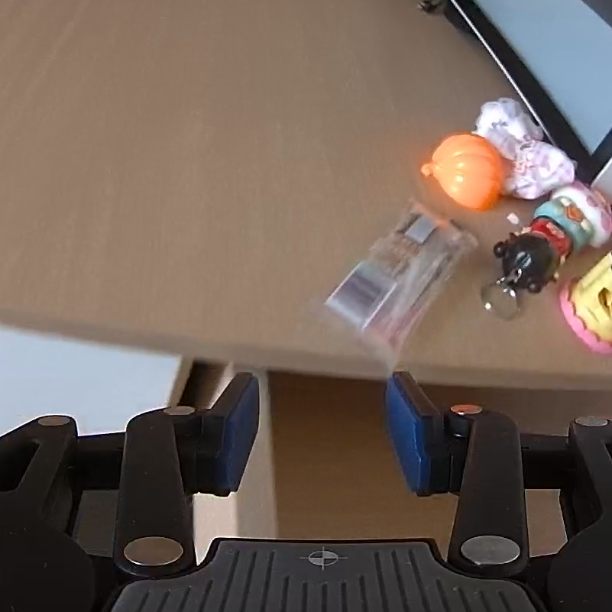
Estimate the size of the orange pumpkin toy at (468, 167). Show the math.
True size ≈ 5.2 cm
Edge pixels: (440, 144), (500, 194)
Apparent size = √((500 - 440)² + (194 - 144)²) = 78 px
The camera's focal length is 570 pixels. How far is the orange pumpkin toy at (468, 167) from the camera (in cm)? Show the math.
Distance = focal length · true size / apparent size = 570 · 5.2 / 78 = 38.0 cm
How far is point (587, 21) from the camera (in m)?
0.414
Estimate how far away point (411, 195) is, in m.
0.352
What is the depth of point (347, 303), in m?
0.268
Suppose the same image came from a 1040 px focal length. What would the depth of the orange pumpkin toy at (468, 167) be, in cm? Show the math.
Distance = focal length · true size / apparent size = 1040 · 5.2 / 78 = 69.3 cm
